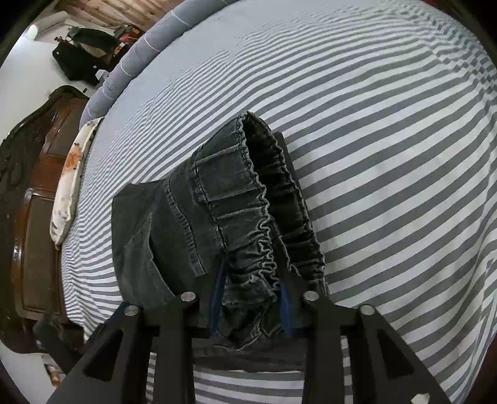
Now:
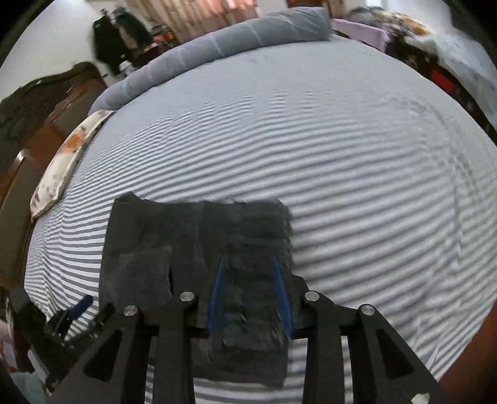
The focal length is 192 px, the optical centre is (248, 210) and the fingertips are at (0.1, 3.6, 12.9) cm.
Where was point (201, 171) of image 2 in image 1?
[189, 132]
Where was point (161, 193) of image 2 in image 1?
[155, 170]
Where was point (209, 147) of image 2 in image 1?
[192, 106]
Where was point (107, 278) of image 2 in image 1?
[124, 278]
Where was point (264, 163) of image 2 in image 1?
[252, 100]
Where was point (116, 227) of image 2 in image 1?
[119, 223]
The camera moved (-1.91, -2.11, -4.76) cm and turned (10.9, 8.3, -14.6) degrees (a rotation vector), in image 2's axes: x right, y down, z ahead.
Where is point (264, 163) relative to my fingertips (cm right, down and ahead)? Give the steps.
In image 1: (252, 100)
Lens distortion: too large to triangulate
Estimated depth ~ 26.7 cm
Right of the camera ~ 2.3 cm
Down from the camera ~ -6.7 cm
From the fingertips = (right, down, depth) - fingertips = (2.3, -6.7, 26.7) - (0.1, 3.6, 12.9) = (2.2, -10.3, 13.8) cm
Would the fingertips close on that exact spot? no
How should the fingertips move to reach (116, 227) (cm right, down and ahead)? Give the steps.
In image 1: (119, 223)
Lens distortion: noticeable, but triangulation still works here
Without the rotation = (119, 223) rotated by (-10.9, -8.3, 14.6) degrees = (68, 222)
Parallax in x = 68 - 116 = -48 px
Pixels from centre = 68 - 248 = -180 px
Depth = (focal length * move right - pixels from centre * move ahead) / parallax = (192 * (-1.91) - (-180) * (-4.76)) / (-48) = (-366.72 - 856.8) / (-48) = -1223.52 / (-48) = 25.5 cm
Right of the camera ~ -21.2 cm
Down from the camera ~ 2.7 cm
From the fingertips = (right, down, depth) - fingertips = (-21.2, 2.7, 25.5) - (0.1, 3.6, 12.9) = (-21.3, -0.9, 12.6) cm
Would the fingertips close on that exact spot? no
